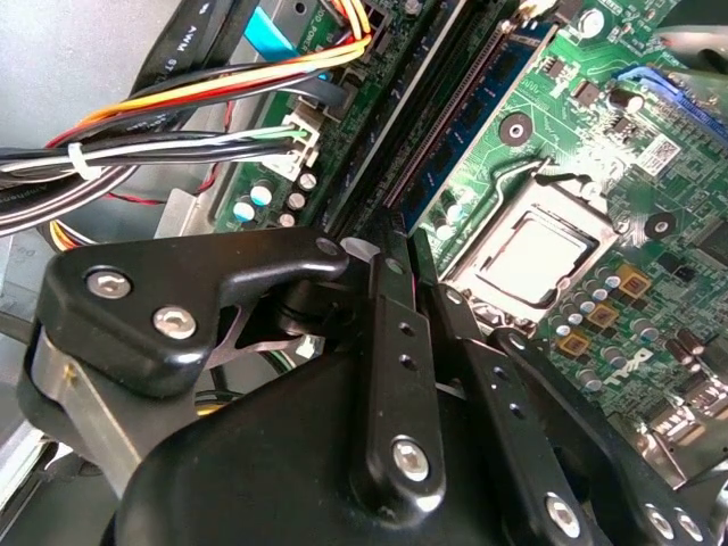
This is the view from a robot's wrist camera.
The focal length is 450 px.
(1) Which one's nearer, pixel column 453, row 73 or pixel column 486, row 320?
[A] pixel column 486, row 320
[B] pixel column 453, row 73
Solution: B
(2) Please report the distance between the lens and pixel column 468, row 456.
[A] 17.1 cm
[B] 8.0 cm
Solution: B
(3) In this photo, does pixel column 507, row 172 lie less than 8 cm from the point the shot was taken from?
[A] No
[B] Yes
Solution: A
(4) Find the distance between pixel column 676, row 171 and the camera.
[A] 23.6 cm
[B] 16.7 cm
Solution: B
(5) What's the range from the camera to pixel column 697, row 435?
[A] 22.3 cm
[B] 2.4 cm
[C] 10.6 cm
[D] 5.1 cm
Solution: A
